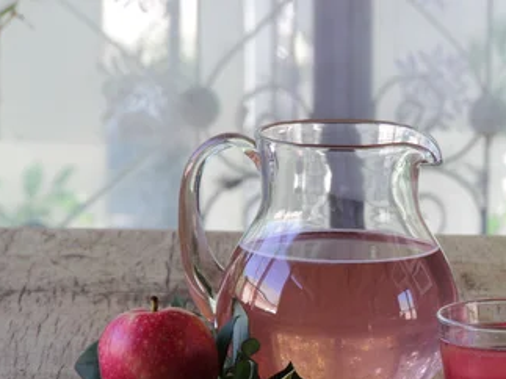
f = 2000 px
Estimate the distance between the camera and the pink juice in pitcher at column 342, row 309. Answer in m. 1.30
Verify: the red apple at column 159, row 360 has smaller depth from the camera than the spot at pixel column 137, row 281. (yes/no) yes
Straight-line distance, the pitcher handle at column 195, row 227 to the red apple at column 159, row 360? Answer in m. 0.13
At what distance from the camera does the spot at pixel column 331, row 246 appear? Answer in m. 1.33
